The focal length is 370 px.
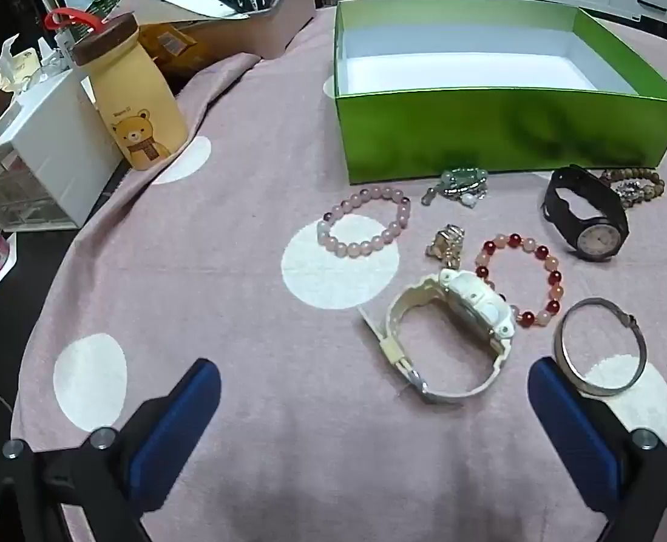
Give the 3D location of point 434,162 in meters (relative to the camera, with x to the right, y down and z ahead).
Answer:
(0.068, -0.074, 0.239)

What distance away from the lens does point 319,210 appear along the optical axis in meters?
0.252

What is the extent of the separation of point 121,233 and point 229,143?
0.405 feet

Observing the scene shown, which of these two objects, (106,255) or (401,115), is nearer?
(401,115)

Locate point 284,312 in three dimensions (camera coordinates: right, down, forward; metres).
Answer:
(-0.029, 0.024, 0.214)

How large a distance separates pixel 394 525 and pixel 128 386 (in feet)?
0.564

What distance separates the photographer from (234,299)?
224 mm

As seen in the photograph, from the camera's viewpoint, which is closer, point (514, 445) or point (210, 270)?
point (514, 445)

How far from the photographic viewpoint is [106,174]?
0.318 metres

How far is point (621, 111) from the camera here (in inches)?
7.23

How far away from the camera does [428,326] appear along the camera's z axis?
7.69 inches

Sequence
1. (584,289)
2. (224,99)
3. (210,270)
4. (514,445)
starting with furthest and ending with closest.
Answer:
(224,99) → (210,270) → (584,289) → (514,445)

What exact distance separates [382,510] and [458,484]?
0.125 feet

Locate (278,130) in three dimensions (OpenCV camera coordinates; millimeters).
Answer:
(-50, -123, 310)

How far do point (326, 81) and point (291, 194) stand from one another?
0.532 feet

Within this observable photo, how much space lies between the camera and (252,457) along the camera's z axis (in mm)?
171

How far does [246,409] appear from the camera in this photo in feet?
0.610

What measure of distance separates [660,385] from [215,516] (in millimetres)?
256

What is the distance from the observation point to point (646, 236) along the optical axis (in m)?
0.197

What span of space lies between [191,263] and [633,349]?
288 mm

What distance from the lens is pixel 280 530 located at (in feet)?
0.488

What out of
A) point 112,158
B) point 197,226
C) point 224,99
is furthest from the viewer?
point 224,99

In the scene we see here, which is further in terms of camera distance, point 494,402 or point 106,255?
point 106,255
